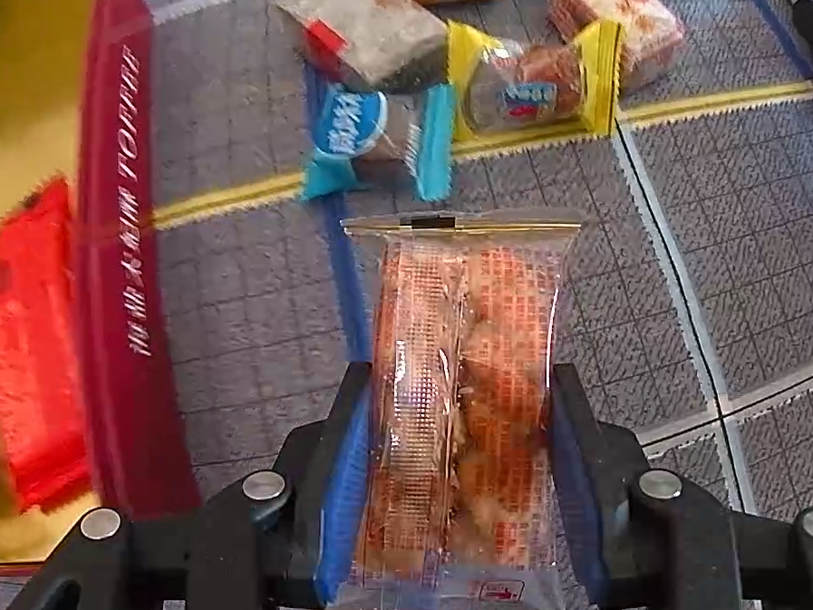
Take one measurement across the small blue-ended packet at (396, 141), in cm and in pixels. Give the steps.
Actual size ≈ 4.3 cm
Opposite edges: (312, 140), (449, 142)
Size in the image = sqrt((449 - 312)^2 + (142 - 140)^2) = 137 px
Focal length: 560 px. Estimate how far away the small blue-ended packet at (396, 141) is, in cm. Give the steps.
Distance = focal length * actual size / size in the image = 560 * 4.3 / 137 = 17.6 cm
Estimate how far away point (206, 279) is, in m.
0.171
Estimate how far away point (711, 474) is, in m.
0.149
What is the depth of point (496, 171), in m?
0.186
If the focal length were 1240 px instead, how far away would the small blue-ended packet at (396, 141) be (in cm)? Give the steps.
Distance = focal length * actual size / size in the image = 1240 * 4.3 / 137 = 38.9 cm
